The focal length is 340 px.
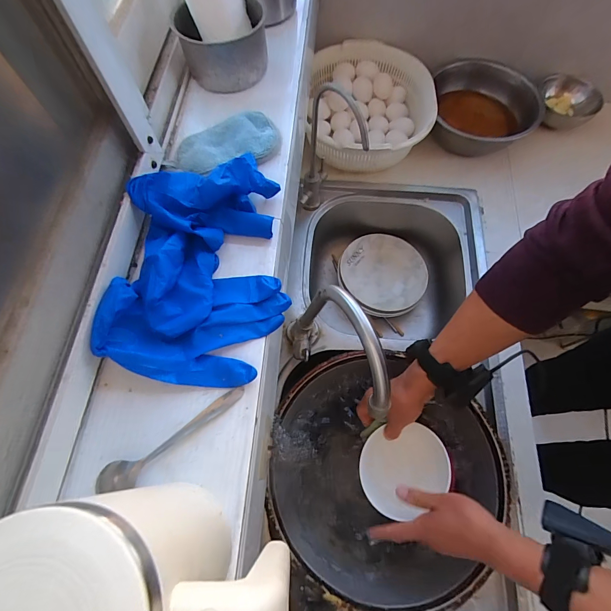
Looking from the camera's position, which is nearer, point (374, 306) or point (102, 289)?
point (102, 289)

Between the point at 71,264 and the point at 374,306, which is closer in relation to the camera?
the point at 71,264

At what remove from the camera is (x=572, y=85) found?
2.499ft

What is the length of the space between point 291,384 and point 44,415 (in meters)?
0.385

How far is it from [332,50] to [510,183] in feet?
1.660

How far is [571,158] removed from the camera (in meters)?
0.786

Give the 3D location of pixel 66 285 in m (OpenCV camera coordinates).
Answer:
(-0.182, -0.015, 0.261)

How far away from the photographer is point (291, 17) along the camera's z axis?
0.476 m

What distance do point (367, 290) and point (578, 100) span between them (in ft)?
2.131

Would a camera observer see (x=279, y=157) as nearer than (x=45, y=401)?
No

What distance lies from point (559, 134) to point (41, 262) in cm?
98.0

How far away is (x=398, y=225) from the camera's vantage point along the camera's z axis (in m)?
0.780

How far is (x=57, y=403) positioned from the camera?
24.9 centimetres

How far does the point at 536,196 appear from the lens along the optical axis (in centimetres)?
82.9

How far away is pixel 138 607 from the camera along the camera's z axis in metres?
0.122

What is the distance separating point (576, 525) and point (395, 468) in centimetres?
27.1

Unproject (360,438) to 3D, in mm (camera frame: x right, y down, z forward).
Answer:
(92, 223, 577)

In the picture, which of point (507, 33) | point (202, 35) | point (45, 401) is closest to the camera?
point (45, 401)

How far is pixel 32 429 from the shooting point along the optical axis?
0.231 metres

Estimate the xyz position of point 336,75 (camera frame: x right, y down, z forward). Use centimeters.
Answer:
(6.9, -50.9, 75.8)

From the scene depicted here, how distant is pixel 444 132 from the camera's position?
2.281ft

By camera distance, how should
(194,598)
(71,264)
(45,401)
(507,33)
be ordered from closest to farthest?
(194,598) → (45,401) → (71,264) → (507,33)

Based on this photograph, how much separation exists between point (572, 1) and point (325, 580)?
1.079 m
